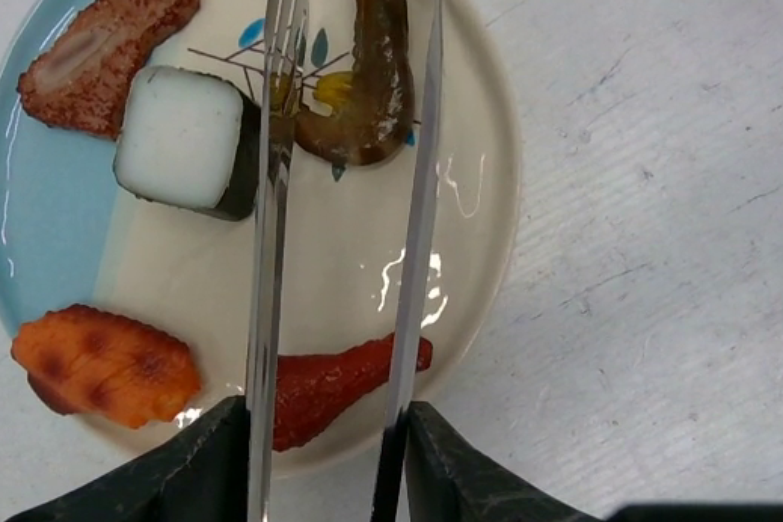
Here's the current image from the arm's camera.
Input: Width of the brown slice @ column 92, row 362 please.
1) 3.7 centimetres
2) 0.8 centimetres
3) 2.2 centimetres
4) 1.4 centimetres
Output: 1
Input: I want to know how far the brown slice @ column 92, row 362 is from the plate @ column 65, row 239.
1) 31.4 centimetres
2) 10.2 centimetres
3) 17.9 centimetres
4) 5.8 centimetres
Output: 4
Input: What is the distance between the camera and the brown slice @ column 92, row 362?
1) 20.9 centimetres
2) 9.6 centimetres
Output: 1
